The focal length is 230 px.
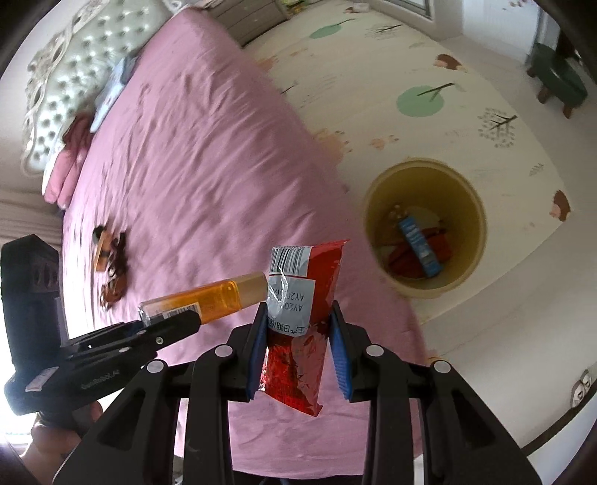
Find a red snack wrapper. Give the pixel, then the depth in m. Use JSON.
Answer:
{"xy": [302, 313], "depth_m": 0.099}

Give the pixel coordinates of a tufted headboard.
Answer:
(67, 82)

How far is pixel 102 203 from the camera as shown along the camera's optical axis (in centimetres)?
54.0

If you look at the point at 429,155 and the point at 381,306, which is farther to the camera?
the point at 429,155

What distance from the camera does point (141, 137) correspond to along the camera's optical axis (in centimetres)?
44.0

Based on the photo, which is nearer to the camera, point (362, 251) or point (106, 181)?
point (362, 251)

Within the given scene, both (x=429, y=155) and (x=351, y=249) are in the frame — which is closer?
(x=351, y=249)

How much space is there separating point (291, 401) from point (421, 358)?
24.0 cm

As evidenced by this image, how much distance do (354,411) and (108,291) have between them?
51.7 centimetres

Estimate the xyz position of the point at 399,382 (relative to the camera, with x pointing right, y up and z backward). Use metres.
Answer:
(0.033, -0.042, -0.059)

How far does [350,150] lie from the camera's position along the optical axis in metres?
0.738

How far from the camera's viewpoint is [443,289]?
37.7 cm

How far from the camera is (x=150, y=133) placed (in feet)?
1.365

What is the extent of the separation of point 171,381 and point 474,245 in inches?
20.73

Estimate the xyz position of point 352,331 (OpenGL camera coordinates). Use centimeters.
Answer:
(2.4, -3.4, -9.2)

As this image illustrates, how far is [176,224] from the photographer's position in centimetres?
32.2

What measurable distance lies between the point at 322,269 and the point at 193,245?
25.6 cm

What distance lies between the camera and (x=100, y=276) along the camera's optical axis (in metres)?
0.507

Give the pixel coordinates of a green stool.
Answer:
[560, 82]

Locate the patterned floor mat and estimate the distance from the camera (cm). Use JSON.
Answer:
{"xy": [410, 75], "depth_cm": 64.6}

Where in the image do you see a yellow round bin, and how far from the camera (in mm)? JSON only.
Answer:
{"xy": [466, 187], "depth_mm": 362}

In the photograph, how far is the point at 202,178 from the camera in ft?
1.015
